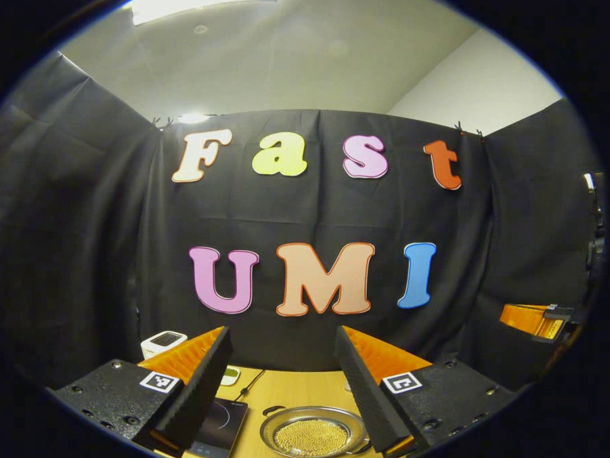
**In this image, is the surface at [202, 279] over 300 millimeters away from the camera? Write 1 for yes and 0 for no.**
1

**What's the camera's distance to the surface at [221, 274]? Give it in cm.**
78.5 centimeters

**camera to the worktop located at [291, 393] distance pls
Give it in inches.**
22.1 inches

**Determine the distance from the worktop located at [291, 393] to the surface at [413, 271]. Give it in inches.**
26.9 inches

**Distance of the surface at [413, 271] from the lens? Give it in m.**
0.729 meters

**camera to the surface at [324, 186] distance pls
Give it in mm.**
812 millimeters

